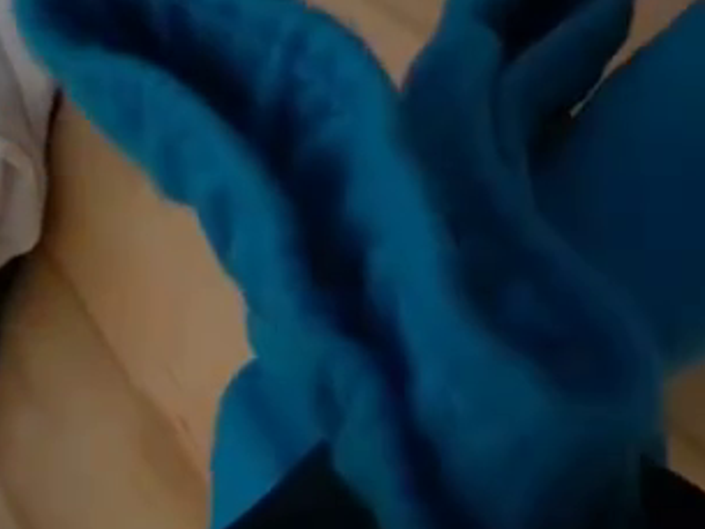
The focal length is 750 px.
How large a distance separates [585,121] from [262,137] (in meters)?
0.06

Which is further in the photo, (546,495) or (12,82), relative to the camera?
(12,82)

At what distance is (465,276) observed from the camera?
8.9cm

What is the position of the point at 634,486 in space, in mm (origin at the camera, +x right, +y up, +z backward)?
(29, -23, -74)

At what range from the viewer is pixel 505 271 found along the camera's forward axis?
0.302 ft

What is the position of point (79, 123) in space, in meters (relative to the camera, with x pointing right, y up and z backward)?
(-0.136, 0.070, -0.386)

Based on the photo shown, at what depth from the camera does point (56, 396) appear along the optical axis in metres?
0.40

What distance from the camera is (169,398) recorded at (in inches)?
13.26

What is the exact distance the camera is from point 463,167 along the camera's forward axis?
0.10 metres

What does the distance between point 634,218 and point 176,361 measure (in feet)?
0.82

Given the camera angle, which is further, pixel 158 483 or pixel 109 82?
pixel 158 483

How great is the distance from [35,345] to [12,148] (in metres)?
0.11

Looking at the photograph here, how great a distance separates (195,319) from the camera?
1.076ft

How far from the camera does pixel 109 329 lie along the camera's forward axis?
0.37 meters

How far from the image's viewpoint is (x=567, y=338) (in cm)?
8.9

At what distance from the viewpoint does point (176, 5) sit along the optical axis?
112 mm

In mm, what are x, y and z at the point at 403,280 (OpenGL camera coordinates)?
(6, -2, -90)

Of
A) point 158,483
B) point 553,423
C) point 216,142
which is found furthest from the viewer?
point 158,483

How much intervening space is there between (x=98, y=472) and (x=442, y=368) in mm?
332

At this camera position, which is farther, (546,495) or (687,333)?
(687,333)

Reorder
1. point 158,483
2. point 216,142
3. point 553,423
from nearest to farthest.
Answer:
1. point 553,423
2. point 216,142
3. point 158,483

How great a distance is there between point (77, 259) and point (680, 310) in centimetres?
32.3

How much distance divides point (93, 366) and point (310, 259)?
30.5 cm
